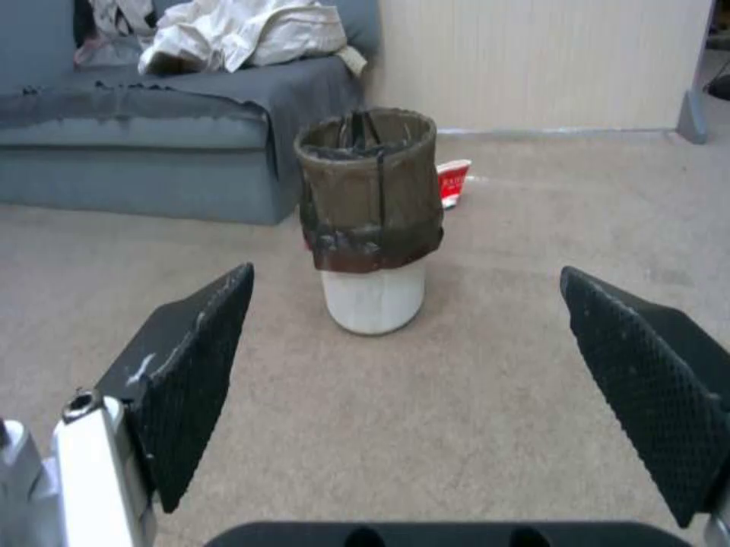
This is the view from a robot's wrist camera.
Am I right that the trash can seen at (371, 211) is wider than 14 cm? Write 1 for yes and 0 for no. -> 1
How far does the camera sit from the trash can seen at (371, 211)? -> 21.8 in
